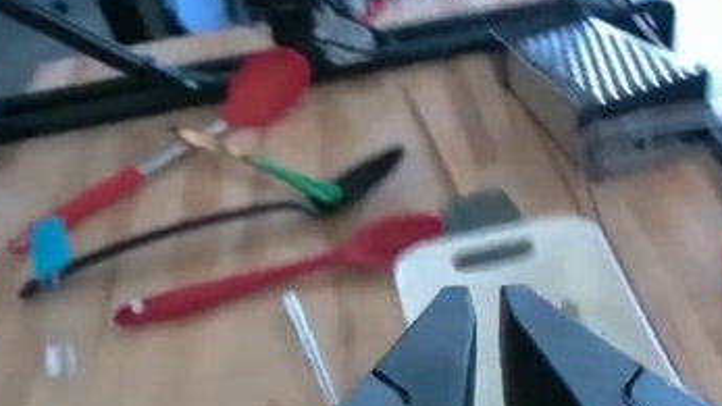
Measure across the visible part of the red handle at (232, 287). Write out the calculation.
Actual span ≈ 17.8 cm
Endpoints: (115, 321), (335, 259)
Span in pixels = √((335 − 115)² + (321 − 259)²) = 229 px
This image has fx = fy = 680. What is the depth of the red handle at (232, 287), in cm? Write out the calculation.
Distance = focal length × actual span ÷ span in pixels = 680 × 17.8 ÷ 229 = 52.9 cm
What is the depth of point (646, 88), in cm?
56.7
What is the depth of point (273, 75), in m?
0.733
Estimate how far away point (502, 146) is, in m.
0.651
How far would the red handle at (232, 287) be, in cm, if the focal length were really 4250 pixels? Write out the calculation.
Distance = focal length × actual span ÷ span in pixels = 4250 × 17.8 ÷ 229 = 330.3 cm
